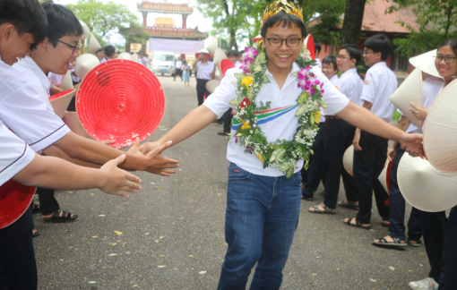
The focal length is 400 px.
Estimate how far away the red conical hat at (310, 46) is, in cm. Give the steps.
Edges: (306, 36), (315, 58)
True size ~ 23.8 cm
Apparent size = sqrt((315 - 306)**2 + (58 - 36)**2) = 24 px
Depth = focal length * true size / apparent size = 400 * 23.8 / 24 = 396.7 cm
